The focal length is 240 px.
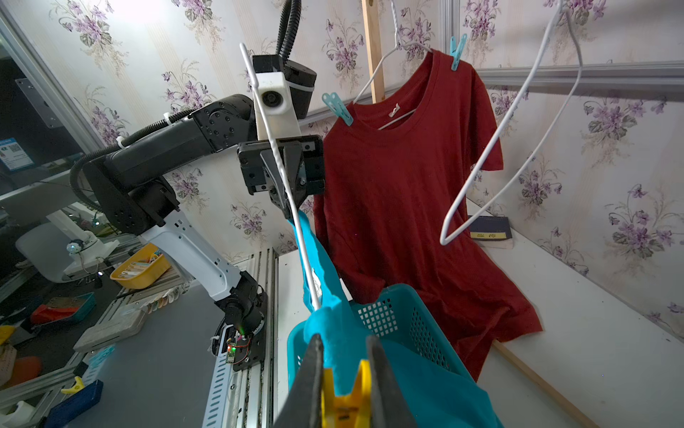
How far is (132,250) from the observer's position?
1.120 m

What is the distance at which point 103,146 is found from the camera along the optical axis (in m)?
0.649

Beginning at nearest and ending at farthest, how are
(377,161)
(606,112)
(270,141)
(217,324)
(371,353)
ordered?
(371,353) → (270,141) → (377,161) → (606,112) → (217,324)

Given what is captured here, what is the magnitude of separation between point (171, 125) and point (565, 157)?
77.0 centimetres

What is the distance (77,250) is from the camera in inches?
41.48

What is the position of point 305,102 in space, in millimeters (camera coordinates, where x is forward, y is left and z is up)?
(331, 54, 142)

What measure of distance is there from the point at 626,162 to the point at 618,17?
0.230 metres

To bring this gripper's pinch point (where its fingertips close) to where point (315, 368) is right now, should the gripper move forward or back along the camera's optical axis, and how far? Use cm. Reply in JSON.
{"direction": "back", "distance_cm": 1.8}

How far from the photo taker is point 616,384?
0.377 m

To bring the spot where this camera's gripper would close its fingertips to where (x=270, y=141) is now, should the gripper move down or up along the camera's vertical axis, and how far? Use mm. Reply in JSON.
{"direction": "up", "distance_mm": 122}

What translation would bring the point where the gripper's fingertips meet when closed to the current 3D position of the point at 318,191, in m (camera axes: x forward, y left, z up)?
(0.226, 0.035, 0.077)

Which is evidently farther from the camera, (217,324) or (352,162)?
(217,324)

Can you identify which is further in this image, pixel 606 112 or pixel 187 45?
pixel 187 45

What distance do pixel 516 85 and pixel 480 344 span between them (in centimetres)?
57.4

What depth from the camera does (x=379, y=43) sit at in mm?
434

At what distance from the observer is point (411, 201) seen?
47.9cm

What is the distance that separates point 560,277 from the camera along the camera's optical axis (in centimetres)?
54.1

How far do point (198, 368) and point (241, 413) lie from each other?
172 mm

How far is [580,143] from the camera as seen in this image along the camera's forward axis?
1.643 ft

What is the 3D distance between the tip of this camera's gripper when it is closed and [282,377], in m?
0.515

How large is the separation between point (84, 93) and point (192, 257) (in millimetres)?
506

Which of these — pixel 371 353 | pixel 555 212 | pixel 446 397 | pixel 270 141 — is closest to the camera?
pixel 371 353

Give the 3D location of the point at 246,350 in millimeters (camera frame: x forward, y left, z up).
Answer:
(565, 232, -303)

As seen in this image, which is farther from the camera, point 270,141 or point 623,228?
point 623,228

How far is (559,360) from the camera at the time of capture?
418mm

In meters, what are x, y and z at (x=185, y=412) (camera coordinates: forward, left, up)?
(0.493, 0.328, -0.384)

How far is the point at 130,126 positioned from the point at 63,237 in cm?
83.5
